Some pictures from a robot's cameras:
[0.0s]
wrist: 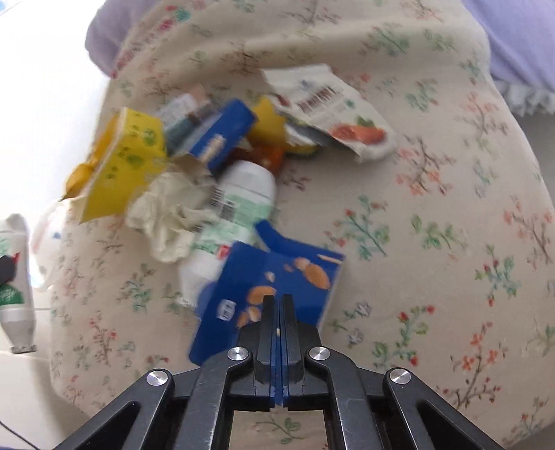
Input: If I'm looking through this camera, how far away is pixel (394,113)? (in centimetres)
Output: Pixel (394,113) sits about 21.5 centimetres away.
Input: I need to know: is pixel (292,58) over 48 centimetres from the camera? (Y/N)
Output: N
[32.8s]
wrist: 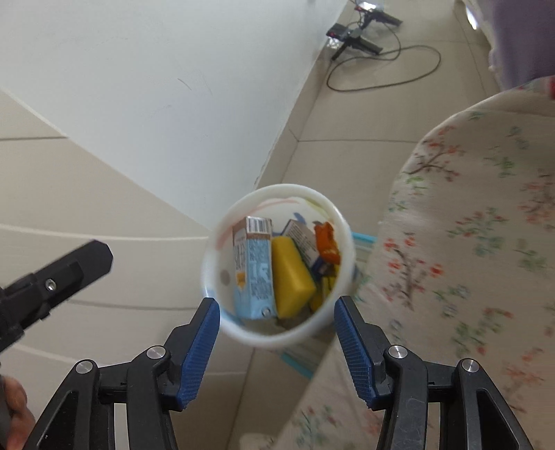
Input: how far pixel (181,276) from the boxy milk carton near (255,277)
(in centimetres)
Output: Just about 18.4 centimetres.
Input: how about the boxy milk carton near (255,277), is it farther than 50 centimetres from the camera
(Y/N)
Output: N
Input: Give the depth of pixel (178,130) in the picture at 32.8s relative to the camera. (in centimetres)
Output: Roughly 44.1 centimetres.
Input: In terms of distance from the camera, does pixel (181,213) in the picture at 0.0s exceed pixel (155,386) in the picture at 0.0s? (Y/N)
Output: Y
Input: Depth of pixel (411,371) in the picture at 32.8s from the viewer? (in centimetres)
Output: I'd say 5.3 centimetres.
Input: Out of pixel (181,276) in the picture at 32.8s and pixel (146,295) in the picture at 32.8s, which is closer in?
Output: Pixel (146,295) in the picture at 32.8s.
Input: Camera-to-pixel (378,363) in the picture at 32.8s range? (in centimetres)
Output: 6.1 centimetres or so.
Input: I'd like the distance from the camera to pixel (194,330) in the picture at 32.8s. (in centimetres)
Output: 8.0 centimetres.
